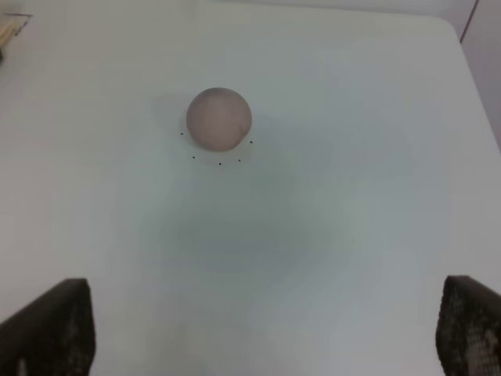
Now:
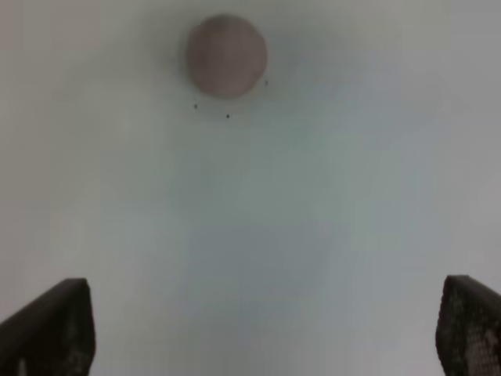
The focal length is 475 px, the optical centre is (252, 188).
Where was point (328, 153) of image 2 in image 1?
[304, 190]
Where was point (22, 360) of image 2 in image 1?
on the gripper
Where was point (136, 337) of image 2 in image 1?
[133, 330]
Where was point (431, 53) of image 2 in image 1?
[382, 125]
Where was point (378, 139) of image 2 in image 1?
[344, 180]
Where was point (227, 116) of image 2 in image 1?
[219, 164]
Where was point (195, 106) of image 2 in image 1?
[193, 157]
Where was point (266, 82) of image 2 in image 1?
[251, 142]
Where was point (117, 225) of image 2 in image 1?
[122, 241]
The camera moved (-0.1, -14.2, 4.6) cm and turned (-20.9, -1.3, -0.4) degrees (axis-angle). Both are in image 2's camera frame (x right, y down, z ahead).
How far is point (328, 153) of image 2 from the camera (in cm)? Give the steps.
Match in image 1: (304, 190)
Lens distortion: small
Corrected for the turn = (304, 190) rotated by (20.9, 1.3, 0.4) degrees = (320, 9)
Disparity in y = 9 - 153 = -144 px
Pixels from centre = 9 - 188 = -179 px
Depth = (focal length * move down - pixels from centre * move ahead) / disparity = (475 * (-14.2) - (-179) * 4.6) / (-144) = (-6745 - (-823.4)) / (-144) = -5921.6 / (-144) = 41.1 cm
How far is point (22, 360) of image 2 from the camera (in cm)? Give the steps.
Match in image 1: it moves with the camera, so can't triangulate
Estimated depth ~ 8.7 cm
